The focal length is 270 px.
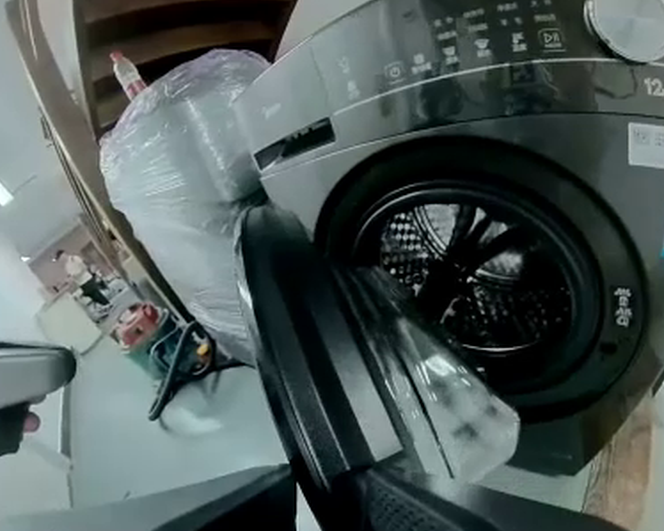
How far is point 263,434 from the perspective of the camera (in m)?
0.812

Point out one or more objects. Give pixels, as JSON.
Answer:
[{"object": "perforated metal drum", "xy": [476, 267]}, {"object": "silver dial", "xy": [631, 15]}]

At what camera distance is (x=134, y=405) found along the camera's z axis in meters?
1.217

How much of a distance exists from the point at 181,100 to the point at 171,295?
1.152m

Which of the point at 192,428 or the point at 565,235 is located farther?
the point at 192,428

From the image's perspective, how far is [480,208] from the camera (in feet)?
0.861

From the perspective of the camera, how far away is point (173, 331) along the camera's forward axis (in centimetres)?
122.1

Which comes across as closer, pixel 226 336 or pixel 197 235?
pixel 197 235

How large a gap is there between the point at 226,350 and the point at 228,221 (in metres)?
0.722

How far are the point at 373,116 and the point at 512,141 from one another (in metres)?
0.138

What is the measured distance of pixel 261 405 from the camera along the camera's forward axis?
36.63 inches

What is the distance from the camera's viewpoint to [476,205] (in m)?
0.259

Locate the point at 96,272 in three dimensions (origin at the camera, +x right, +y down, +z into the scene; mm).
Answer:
(-4661, -102, 4385)

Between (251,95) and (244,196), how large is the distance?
38.7 centimetres

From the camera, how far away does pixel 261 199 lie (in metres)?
0.758

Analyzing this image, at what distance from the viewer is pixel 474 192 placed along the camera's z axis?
252mm

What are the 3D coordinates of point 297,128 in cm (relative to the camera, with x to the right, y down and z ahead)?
(-4.5, -18.3, 35.0)

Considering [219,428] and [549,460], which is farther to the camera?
[219,428]
